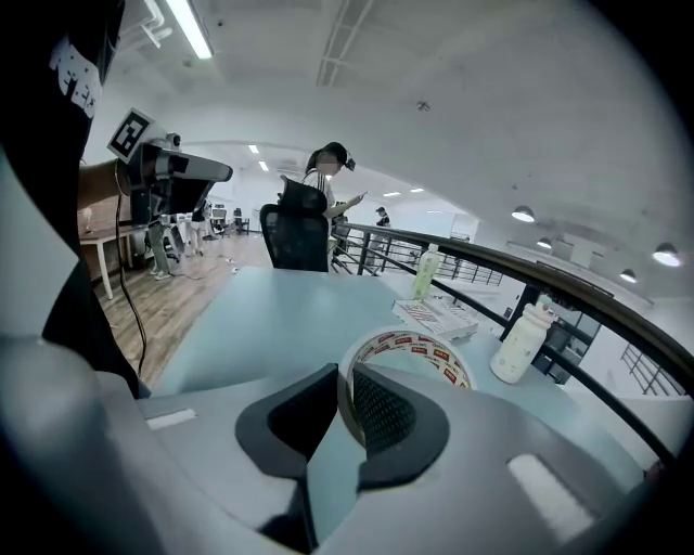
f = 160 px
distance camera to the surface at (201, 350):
0.2 m
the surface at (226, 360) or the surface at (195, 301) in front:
the surface at (226, 360)
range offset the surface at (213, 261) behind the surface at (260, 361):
2.5 m
